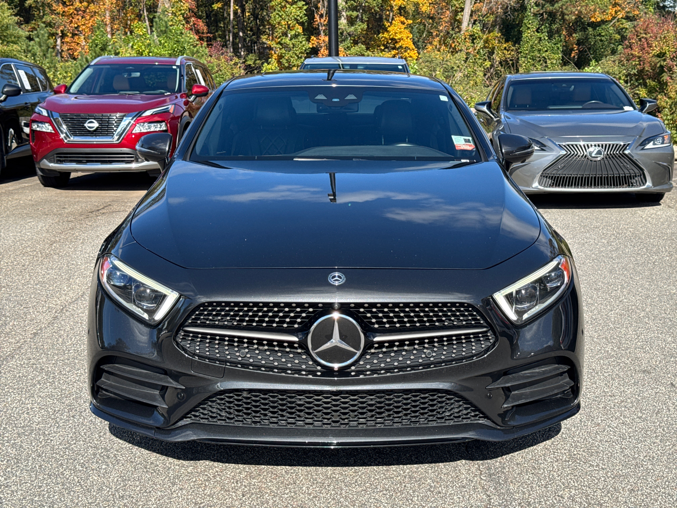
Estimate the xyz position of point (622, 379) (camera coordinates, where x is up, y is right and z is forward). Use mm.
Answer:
(-656, 1479, 3986)

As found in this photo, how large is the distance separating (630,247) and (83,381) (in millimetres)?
5149

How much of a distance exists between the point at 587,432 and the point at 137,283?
6.73ft

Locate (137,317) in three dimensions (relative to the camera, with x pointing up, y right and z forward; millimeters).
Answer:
(-231, -734, 2791)

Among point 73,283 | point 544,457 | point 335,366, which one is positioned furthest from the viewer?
point 73,283

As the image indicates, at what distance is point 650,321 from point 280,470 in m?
2.95

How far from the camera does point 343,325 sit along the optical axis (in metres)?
2.66

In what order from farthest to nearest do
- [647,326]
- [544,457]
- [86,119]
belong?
[86,119] > [647,326] > [544,457]

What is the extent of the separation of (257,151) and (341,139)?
478 mm

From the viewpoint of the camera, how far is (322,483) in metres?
2.96

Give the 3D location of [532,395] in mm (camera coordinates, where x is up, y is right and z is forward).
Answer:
(-524, 718, 2830)

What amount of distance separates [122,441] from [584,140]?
6.84 m

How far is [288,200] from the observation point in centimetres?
344

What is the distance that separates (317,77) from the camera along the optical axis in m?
5.01

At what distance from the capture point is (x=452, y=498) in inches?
112

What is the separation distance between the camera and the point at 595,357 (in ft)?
14.1

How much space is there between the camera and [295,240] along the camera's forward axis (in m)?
3.00

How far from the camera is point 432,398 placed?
2.74m

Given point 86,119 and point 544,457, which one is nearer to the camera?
point 544,457

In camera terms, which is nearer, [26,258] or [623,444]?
[623,444]

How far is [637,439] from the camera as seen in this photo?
333 cm

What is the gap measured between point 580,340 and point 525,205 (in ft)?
2.70

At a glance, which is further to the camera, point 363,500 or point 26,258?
point 26,258
